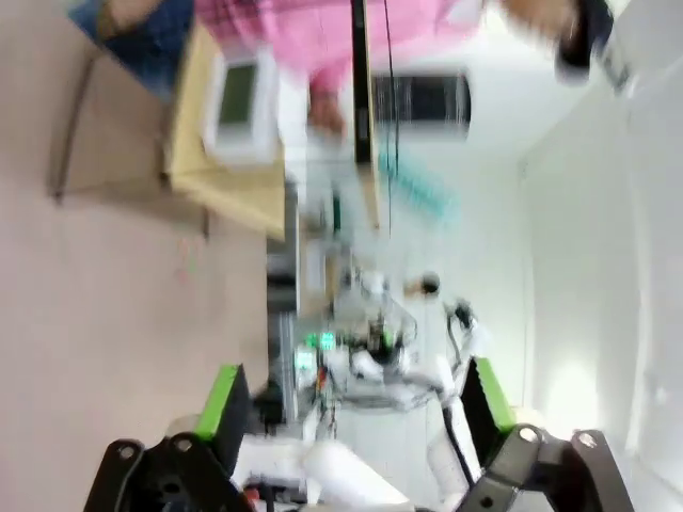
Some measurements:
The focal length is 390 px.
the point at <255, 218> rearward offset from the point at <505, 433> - 47 cm
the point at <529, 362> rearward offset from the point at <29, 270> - 323 cm
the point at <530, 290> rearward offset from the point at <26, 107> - 328 cm
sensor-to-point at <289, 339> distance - 209 cm
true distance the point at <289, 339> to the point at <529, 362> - 269 cm
